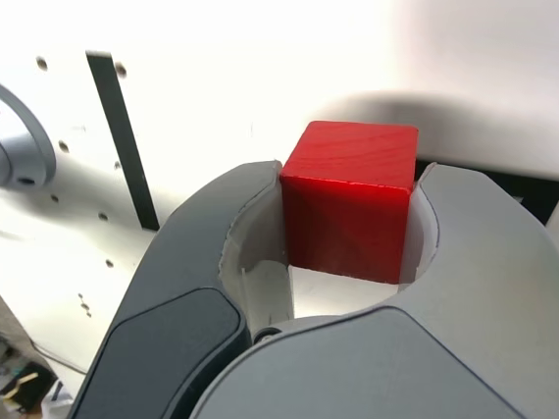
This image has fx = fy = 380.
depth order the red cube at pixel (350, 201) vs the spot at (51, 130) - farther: the spot at (51, 130)
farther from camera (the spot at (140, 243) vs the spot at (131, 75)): the spot at (140, 243)
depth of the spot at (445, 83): 7.3 inches
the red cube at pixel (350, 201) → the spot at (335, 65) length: 4.5 inches
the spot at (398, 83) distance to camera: 7.6 inches
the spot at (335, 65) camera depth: 7.8 inches
